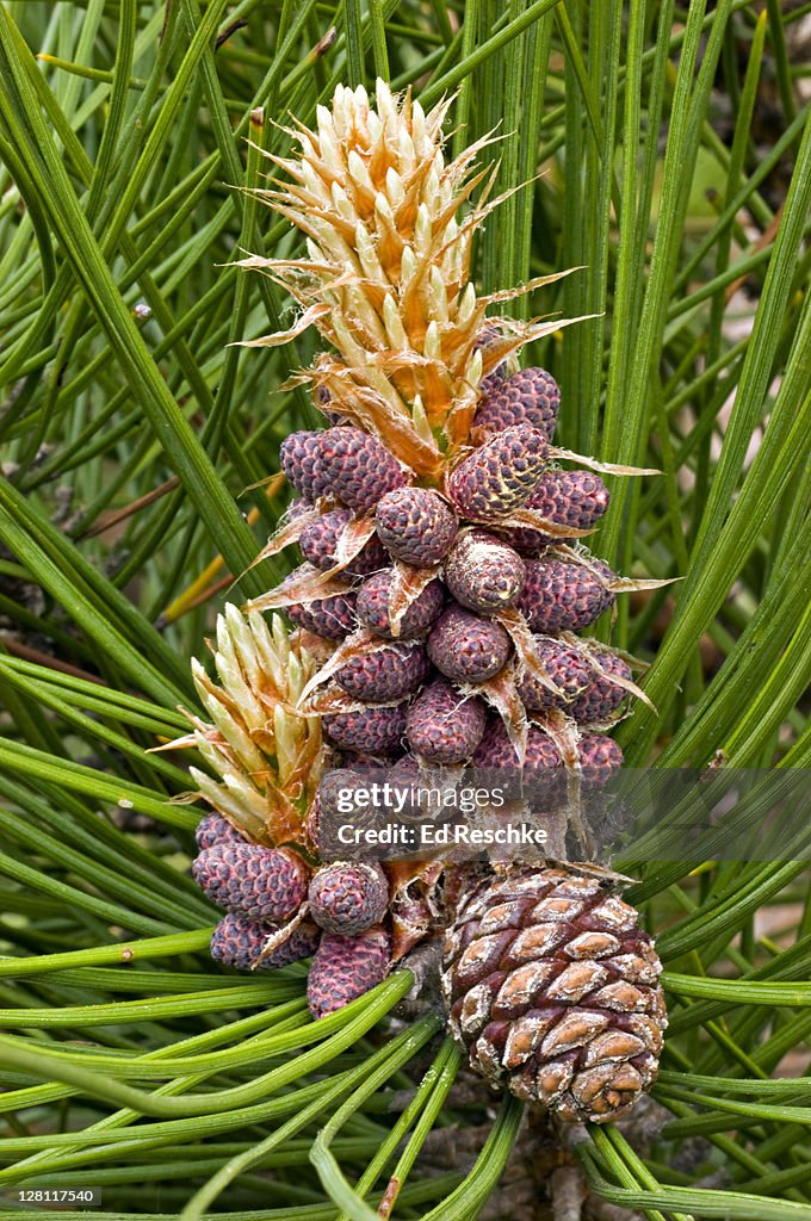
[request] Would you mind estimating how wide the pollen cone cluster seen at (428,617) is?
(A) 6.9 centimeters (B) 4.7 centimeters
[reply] (A) 6.9 centimeters
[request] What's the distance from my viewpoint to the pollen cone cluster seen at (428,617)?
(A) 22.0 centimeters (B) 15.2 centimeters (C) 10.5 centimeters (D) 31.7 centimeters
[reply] (D) 31.7 centimeters
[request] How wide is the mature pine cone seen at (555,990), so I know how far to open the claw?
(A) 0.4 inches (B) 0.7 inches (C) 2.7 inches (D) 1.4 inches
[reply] (D) 1.4 inches
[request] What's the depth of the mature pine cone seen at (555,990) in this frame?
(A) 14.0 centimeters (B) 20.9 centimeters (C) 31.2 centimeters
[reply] (C) 31.2 centimeters
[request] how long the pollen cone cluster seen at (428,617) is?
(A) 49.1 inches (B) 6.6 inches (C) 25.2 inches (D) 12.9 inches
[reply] (B) 6.6 inches
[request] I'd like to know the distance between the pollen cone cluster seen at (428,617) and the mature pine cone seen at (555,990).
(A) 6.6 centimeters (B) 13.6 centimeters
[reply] (A) 6.6 centimeters
